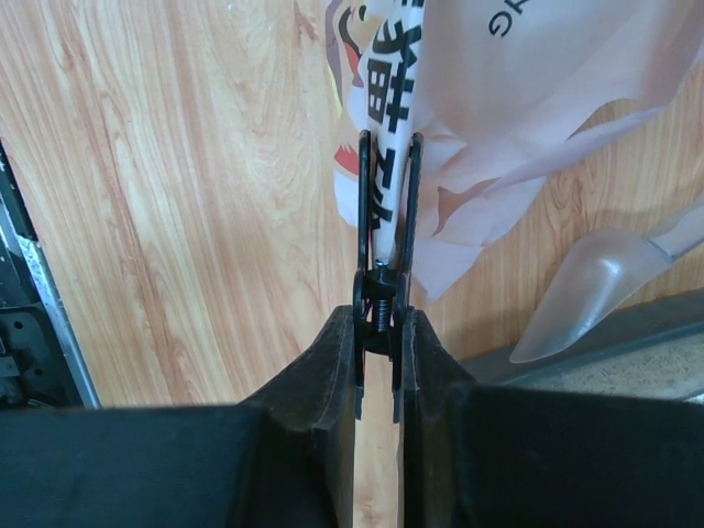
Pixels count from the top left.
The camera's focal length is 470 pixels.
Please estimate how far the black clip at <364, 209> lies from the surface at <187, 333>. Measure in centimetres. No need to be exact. approx. 27cm
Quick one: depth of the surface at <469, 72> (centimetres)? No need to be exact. approx. 14cm
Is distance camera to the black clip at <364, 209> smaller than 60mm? no
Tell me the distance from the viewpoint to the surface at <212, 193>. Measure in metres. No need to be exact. approx. 0.32m
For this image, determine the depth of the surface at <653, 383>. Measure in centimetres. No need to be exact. approx. 27cm
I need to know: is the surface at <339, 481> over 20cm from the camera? no
